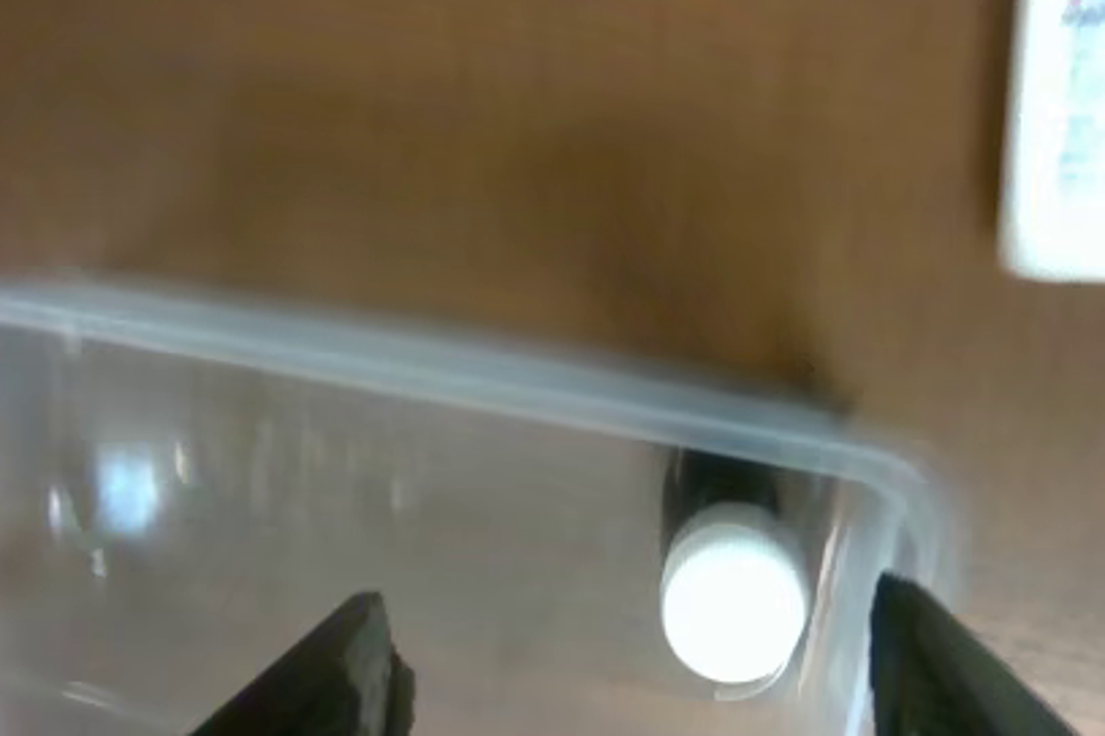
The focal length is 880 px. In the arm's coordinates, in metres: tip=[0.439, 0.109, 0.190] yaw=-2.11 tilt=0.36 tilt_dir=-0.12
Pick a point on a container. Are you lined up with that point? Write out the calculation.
Container: pixel (128, 468)
Where the gripper would land: (689, 362)
Gap right in the image ≈ -0.212 m
Gap up in the image ≈ -0.047 m
Image right, in the arm's axes = (cos(yaw), sin(yaw)) = (cos(-2.11), sin(-2.11)) = (-0.513, -0.858)
Image up, in the arm's axes = (-sin(yaw), cos(yaw)) = (0.858, -0.513)
Move = gap right × image right + gap up × image up = -0.212 × (-0.513, -0.858) + (-0.047) × (0.858, -0.513) = (0.068, 0.206) m
New position = tip + move = (0.439, 0.109) + (0.068, 0.206) = (0.507, 0.315) m
Distance to move = √(0.068² + 0.206²) = 0.217 m
Lined up (within 0.02 m)? 0.217 ≥ 0.02, so no
